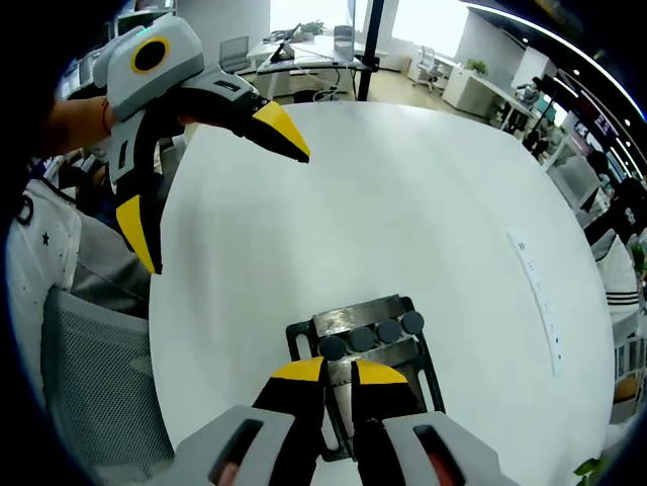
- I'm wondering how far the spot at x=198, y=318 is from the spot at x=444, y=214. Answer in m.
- Roughly 0.37 meters in a straight line.
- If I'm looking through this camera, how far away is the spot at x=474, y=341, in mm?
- 210 millimeters.
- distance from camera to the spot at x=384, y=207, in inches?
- It's about 11 inches away.
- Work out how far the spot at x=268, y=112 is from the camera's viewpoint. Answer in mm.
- Somewhere near 119 millimeters.
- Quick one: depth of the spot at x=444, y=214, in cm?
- Looks like 30 centimeters.
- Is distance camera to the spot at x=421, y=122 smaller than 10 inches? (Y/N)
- N
